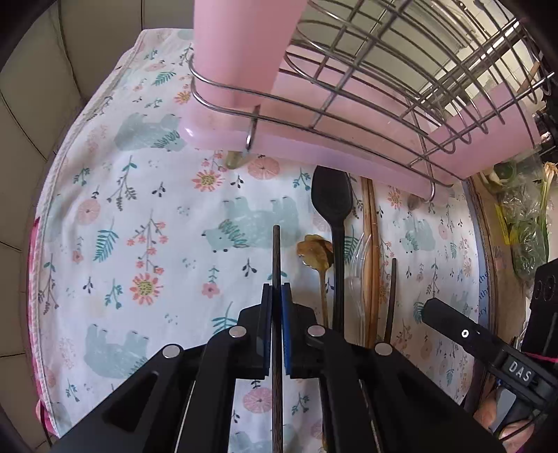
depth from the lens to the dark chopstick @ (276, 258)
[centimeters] 13.0 centimeters.
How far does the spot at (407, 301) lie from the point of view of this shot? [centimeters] 16.6 centimeters.
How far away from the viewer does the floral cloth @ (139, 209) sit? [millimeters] 123 millimeters.
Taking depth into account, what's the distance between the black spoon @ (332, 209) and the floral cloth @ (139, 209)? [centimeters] 13.6 centimeters.
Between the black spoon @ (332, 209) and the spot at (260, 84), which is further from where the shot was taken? The black spoon @ (332, 209).
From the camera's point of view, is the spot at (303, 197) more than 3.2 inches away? Yes.
